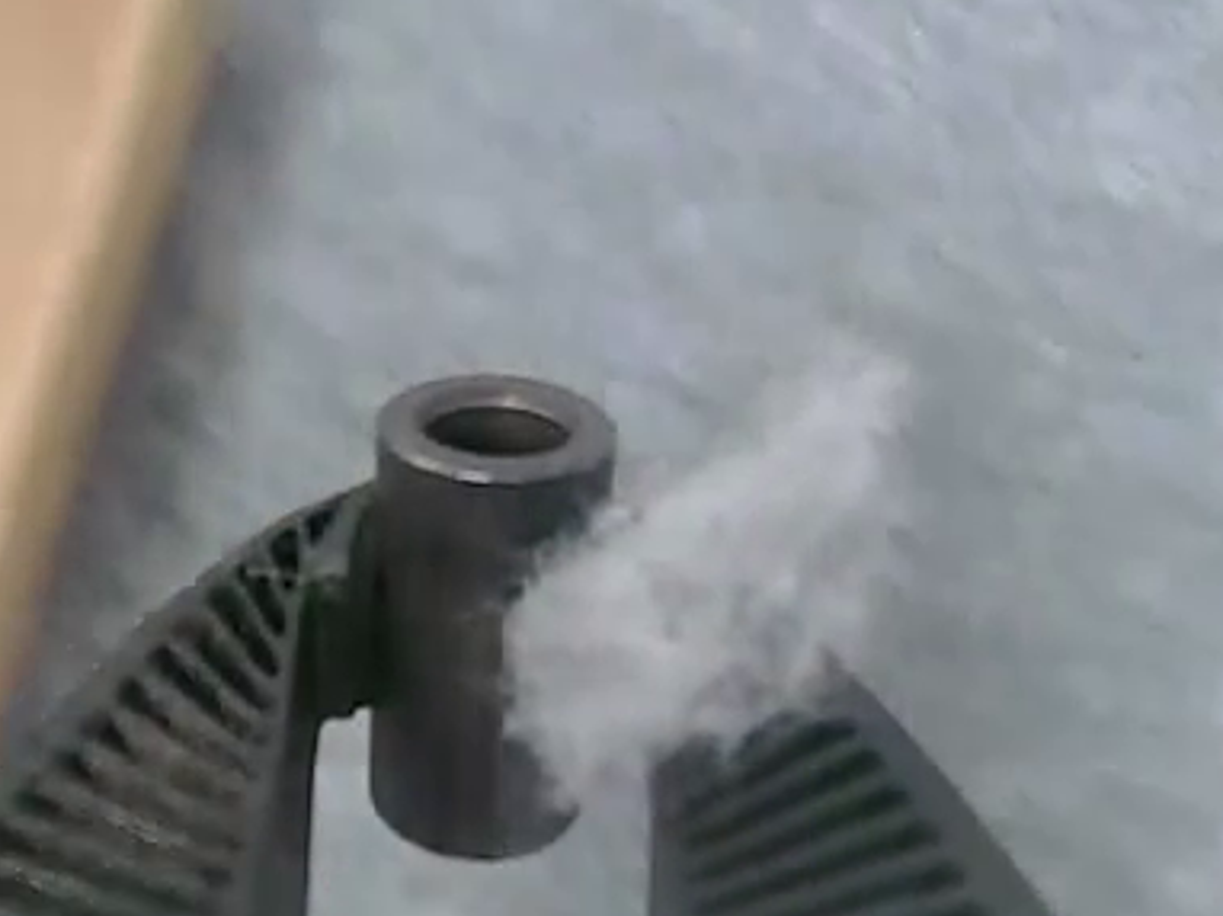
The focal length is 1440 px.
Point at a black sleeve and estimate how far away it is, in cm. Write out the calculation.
Position in the image: (465, 610)
Edges: (447, 853), (502, 376)
Apparent span = √((502 - 447)² + (853 - 376)²) = 480 px
Real span ≈ 4.1 cm
Distance = focal length · real span / apparent span = 1440 · 4.1 / 480 = 12.3 cm
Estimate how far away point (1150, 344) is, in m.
0.348
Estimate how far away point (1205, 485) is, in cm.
33.7
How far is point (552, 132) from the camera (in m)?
0.339
